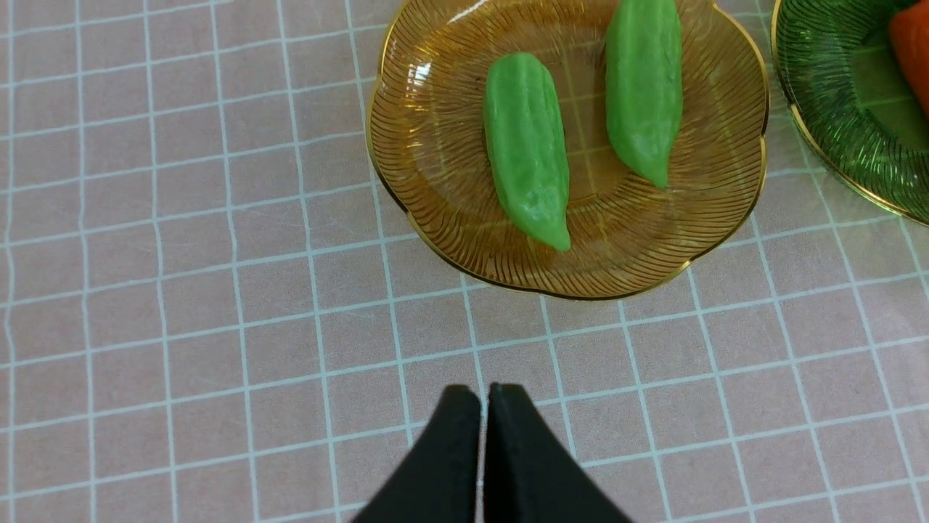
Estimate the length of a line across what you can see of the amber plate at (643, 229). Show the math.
True size: about 24.3 cm
Opposite edges: (369, 149), (765, 149)
Apparent size = 765 - 369 = 396 px
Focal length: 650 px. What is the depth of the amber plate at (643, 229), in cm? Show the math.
Depth = focal length * true size / apparent size = 650 * 24.3 / 396 = 39.9 cm
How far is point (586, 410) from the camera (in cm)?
39.9
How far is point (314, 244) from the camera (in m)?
0.425
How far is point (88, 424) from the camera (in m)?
0.401
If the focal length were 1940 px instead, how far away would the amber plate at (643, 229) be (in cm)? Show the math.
Depth = focal length * true size / apparent size = 1940 * 24.3 / 396 = 119.0 cm
